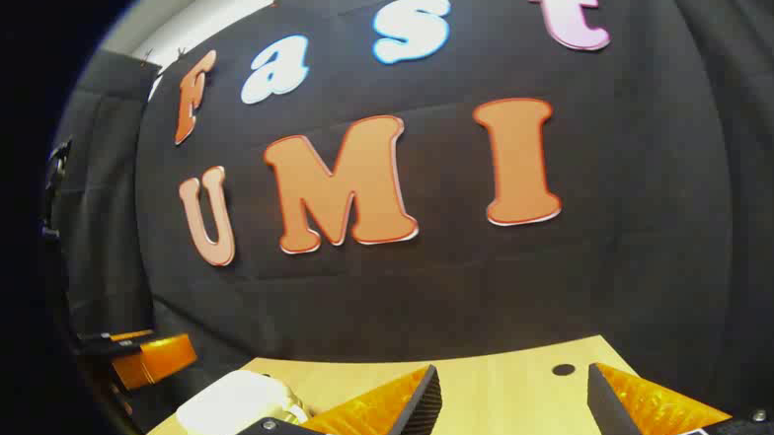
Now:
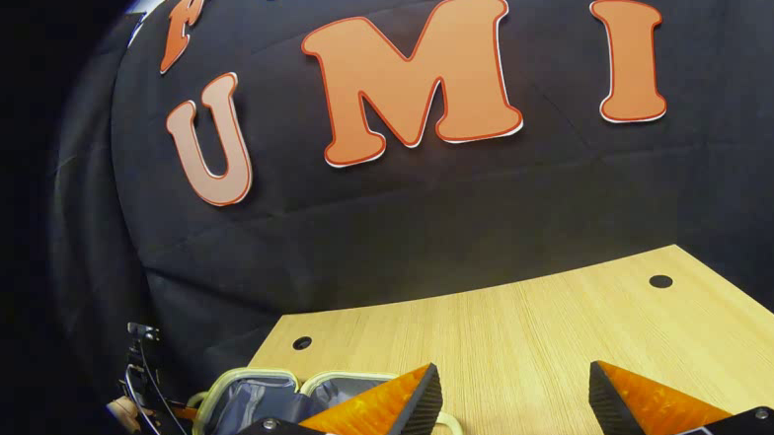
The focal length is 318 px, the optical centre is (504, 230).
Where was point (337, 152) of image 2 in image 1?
[288, 242]
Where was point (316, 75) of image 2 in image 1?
[273, 180]
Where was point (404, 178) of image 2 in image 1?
[335, 266]
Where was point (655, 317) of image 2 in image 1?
[533, 403]
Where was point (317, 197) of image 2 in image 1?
[278, 272]
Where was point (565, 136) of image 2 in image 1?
[457, 237]
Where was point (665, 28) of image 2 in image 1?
[558, 119]
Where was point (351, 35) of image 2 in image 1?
[295, 151]
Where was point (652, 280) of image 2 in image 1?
[555, 368]
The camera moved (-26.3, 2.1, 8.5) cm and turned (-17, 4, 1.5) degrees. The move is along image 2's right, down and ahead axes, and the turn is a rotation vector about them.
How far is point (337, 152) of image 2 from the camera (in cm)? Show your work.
In image 1: (288, 242)
Lens distortion: too large to triangulate
Depth by eye ≈ 50.1 cm
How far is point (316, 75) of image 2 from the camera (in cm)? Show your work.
In image 1: (273, 180)
Lens distortion: too large to triangulate
Depth by eye ≈ 41.7 cm
